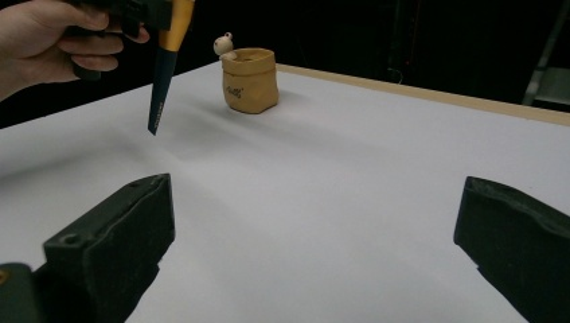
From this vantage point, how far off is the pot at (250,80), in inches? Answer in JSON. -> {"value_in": 15.9}
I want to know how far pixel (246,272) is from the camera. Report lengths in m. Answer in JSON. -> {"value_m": 0.207}
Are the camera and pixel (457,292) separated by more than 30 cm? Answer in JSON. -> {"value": false}
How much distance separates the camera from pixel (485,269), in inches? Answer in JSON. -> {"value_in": 3.0}
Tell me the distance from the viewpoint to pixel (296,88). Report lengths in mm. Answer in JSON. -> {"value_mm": 504}
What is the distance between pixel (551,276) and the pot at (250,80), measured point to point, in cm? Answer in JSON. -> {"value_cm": 38.3}
